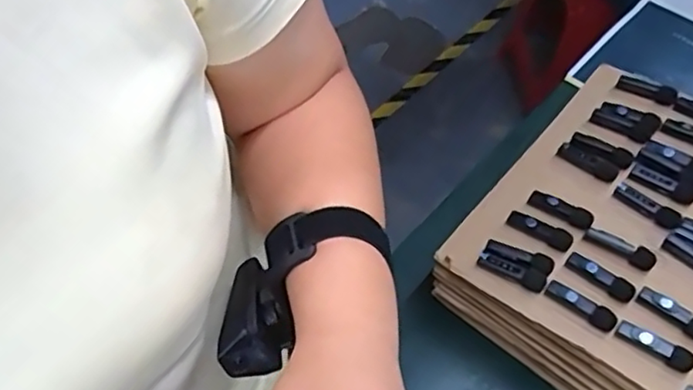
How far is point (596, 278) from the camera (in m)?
0.573
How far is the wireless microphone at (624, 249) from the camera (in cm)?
59.8
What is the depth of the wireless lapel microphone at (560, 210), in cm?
62.9
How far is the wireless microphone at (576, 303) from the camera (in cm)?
56.5
